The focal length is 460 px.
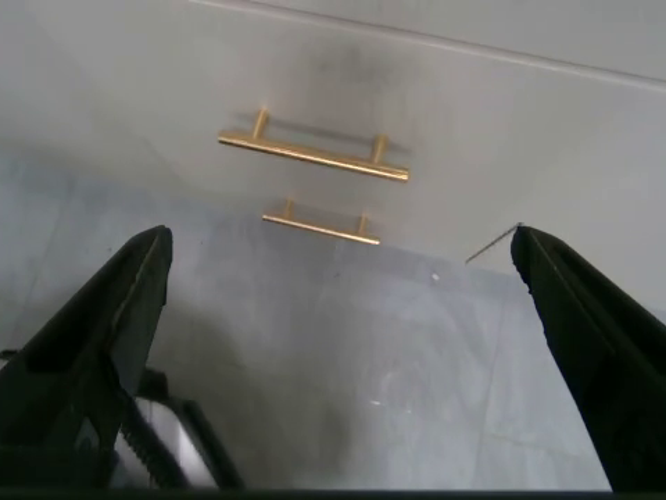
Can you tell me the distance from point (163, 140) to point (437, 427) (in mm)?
563

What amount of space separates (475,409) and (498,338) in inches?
4.68

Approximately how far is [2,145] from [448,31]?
70.3 centimetres

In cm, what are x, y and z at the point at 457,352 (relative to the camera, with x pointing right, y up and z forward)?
(19.7, -16.3, 73.5)

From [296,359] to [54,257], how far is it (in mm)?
454

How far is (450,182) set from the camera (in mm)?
415

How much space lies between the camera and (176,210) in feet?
2.543

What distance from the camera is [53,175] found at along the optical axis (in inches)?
31.15

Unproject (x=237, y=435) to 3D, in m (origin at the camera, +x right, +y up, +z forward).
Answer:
(-0.149, -0.289, 0.701)

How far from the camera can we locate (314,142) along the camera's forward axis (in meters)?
0.394

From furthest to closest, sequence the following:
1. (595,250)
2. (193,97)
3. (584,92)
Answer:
(595,250), (193,97), (584,92)

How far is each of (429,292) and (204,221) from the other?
39.7 centimetres

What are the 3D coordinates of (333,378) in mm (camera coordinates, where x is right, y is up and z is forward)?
(0, -202, 715)

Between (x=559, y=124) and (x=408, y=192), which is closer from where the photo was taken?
(x=559, y=124)

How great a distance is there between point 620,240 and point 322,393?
457 millimetres

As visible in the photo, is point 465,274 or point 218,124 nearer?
point 218,124

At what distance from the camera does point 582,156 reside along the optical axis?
32.3 centimetres

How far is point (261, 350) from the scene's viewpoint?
2.373 ft

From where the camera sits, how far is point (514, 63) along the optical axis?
247 mm

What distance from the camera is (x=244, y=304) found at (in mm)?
739

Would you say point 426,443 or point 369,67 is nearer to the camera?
point 369,67

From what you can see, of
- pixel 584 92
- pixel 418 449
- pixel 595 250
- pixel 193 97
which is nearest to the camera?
pixel 584 92

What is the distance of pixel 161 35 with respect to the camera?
29.0 cm
